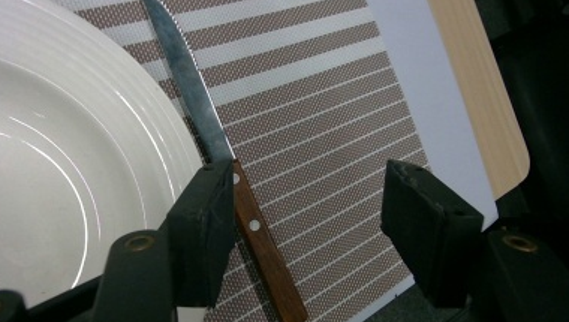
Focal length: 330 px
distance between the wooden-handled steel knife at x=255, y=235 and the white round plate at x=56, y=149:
4in
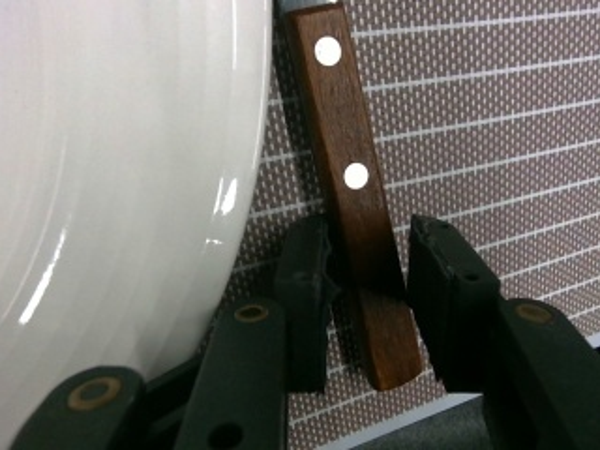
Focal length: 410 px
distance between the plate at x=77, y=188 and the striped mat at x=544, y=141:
5in
